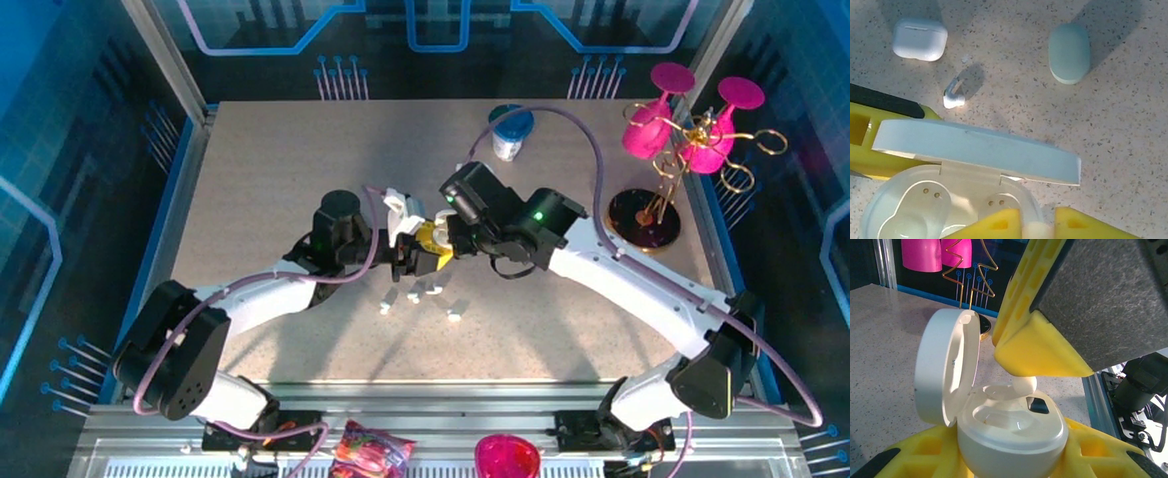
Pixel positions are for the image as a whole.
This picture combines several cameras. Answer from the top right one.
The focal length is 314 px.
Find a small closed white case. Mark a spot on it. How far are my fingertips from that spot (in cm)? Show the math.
Where the fingertips would meet: at (1038, 225), depth ≈ 9.3 cm
Small closed white case: at (919, 39), depth ≈ 33.1 cm
Ahead = object depth - fingertip depth = 33.1 - 9.3 = 23.8 cm
Right of the fingertips ≈ -12.3 cm
Down from the fingertips ≈ -10.9 cm
Total distance = √(ahead² + right² + down²) = √(23.8² + (-12.3)² + (-10.9)²) = 28.9 cm
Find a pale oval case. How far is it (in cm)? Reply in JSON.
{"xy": [1069, 53], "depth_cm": 30.4}
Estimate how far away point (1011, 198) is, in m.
0.107
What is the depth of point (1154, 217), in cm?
29.5
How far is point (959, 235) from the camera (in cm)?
7.3
